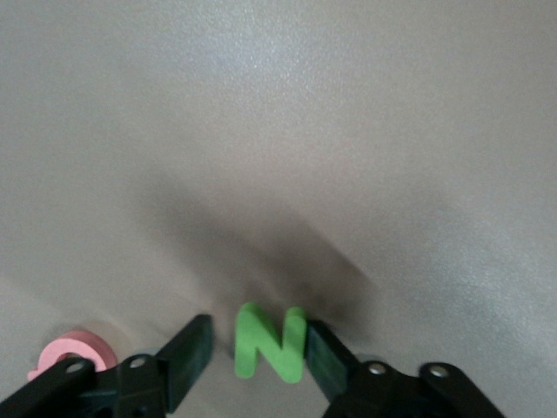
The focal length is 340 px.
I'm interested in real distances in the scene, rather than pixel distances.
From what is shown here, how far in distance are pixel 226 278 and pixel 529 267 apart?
0.125 metres

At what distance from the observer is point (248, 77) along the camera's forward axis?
0.131 meters

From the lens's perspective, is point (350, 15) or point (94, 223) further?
point (94, 223)

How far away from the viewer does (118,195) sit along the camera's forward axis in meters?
0.143

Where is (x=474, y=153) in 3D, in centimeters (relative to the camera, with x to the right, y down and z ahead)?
(7.5, -2.3, 13.0)

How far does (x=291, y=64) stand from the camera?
0.129 metres

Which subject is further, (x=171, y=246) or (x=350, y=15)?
(x=171, y=246)

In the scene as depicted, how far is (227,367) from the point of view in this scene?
154mm

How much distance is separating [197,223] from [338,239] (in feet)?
0.195

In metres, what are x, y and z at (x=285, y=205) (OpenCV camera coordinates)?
(0.002, -0.003, 0.139)

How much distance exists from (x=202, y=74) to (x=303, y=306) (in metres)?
0.105

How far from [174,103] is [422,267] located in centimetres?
12.1

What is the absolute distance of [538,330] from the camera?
141 mm

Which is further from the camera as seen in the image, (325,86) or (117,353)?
(117,353)

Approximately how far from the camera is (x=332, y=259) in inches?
5.58

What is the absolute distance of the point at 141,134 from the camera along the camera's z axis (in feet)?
0.452

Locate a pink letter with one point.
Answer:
[79,353]

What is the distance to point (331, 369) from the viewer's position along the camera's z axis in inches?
4.74
